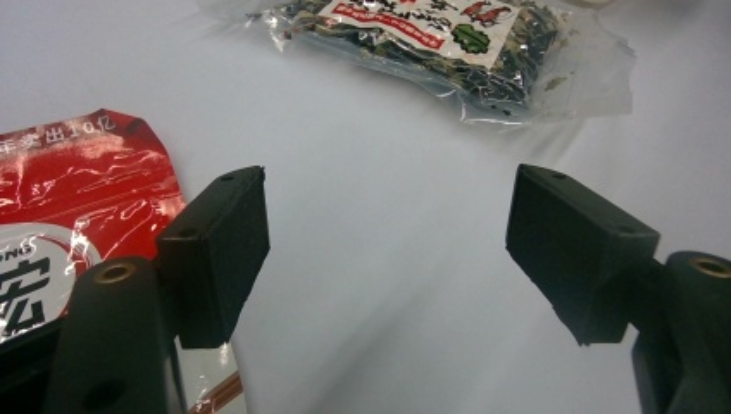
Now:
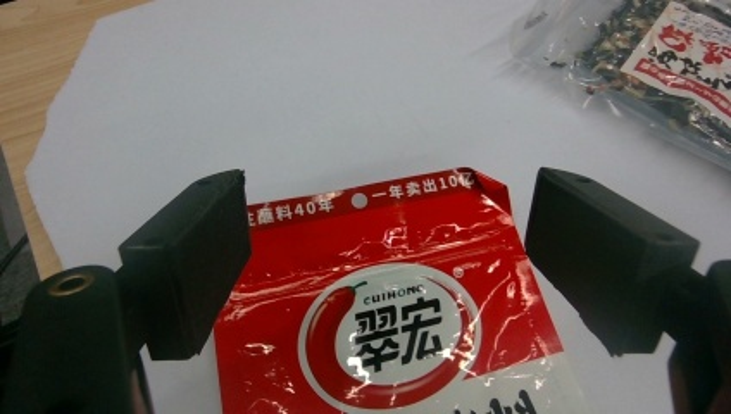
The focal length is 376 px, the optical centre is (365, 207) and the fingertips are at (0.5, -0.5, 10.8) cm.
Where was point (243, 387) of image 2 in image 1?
out of view
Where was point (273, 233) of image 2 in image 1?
out of view
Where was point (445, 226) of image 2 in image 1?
[72, 175]
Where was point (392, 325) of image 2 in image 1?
out of view
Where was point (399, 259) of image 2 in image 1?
[2, 220]
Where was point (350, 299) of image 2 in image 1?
out of view
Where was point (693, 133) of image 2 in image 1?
[386, 57]
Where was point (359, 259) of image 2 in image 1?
out of view
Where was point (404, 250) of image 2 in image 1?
[10, 209]
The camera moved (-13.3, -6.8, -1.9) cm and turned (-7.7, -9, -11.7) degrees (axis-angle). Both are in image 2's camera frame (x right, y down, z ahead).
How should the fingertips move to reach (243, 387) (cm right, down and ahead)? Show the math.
In image 1: out of view, so can't triangulate
Estimated depth ≈ 15.8 cm
Right of the camera = (x - centre x) · depth / focal length = (243 - 365) · 15.8 / 376 = -5.1 cm
Down from the camera = (y - centre y) · depth / focal length = (387 - 207) · 15.8 / 376 = 7.6 cm
From the fingertips = (right, down, depth) - fingertips = (-5.1, 7.6, 15.8) - (0.5, -0.5, 10.8) = (-5.6, 8.1, 5.0) cm
If I closed now, would that point be between the fingertips? no
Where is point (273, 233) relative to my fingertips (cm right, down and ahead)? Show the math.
In image 1: out of view, so can't triangulate
Estimated depth ≈ 17.7 cm
Right of the camera = (x - centre x) · depth / focal length = (273 - 365) · 17.7 / 376 = -4.3 cm
Down from the camera = (y - centre y) · depth / focal length = (233 - 207) · 17.7 / 376 = 1.2 cm
From the fingertips = (right, down, depth) - fingertips = (-4.3, 1.2, 17.7) - (0.5, -0.5, 10.8) = (-4.8, 1.7, 6.9) cm
If I closed now, would that point be between the fingertips? no
